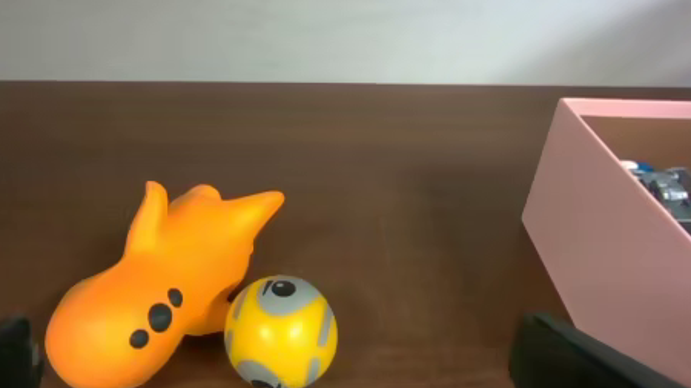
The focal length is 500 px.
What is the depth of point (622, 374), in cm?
6.7
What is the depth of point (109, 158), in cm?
46.7
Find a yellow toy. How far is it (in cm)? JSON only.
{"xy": [280, 330], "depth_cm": 24.0}
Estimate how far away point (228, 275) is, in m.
0.297
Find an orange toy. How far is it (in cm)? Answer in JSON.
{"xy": [152, 301], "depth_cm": 24.5}
